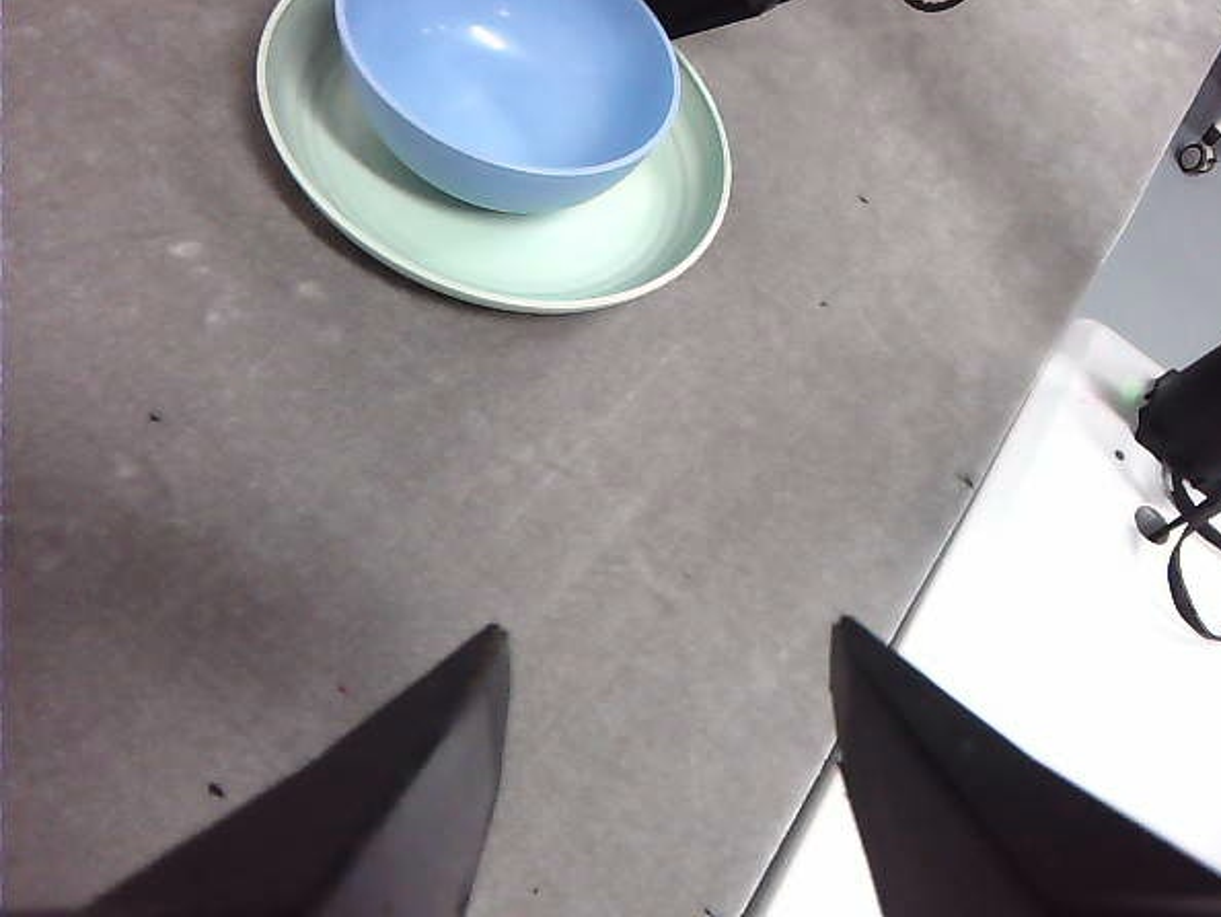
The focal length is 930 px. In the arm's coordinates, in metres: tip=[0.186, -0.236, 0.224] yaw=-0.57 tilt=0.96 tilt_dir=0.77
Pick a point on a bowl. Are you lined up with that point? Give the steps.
Bowl: pixel (508, 64)
Going straight down, the gripper lands at: (476, 866)
Gap right in the image ~ -0.025 m (as if seen from straight overhead; perspective puts the point's pixel right of the landing spot)
Gap up in the image ~ 0.331 m
Image right, in the arm's axes = (cos(yaw), sin(yaw)) = (cos(-0.57), sin(-0.57)) = (0.842, -0.540)
Image up, in the arm's axes = (-sin(yaw), cos(yaw)) = (0.540, 0.842)
Move = gap right * image right + gap up * image up = -0.025 * (0.842, -0.540) + 0.331 * (0.540, 0.842) = (0.158, 0.292) m
Goal = tip + move = (0.186, -0.236) + (0.158, 0.292) = (0.344, 0.056) m
Distance to move = sqrt(0.158**2 + 0.292**2) = 0.332 m
Lined up (within 0.02 m)? 0.332 >= 0.02, so no
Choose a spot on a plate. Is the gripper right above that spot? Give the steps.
Plate: pixel (617, 241)
Going straight down, the gripper lands at: (476, 866)
Gap right in the image ~ 0.033 m
Gap up in the image ~ 0.253 m
Image right, in the arm's axes = (cos(yaw), sin(yaw)) = (cos(-0.57), sin(-0.57)) = (0.842, -0.540)
Image up, in the arm's axes = (-sin(yaw), cos(yaw)) = (0.540, 0.842)
Move = gap right * image right + gap up * image up = 0.033 * (0.842, -0.540) + 0.253 * (0.540, 0.842) = (0.164, 0.195) m
Goal = tip + move = (0.186, -0.236) + (0.164, 0.195) = (0.350, -0.041) m
Distance to move = sqrt(0.164**2 + 0.195**2) = 0.255 m
Lined up (within 0.02 m)? 0.255 >= 0.02, so no
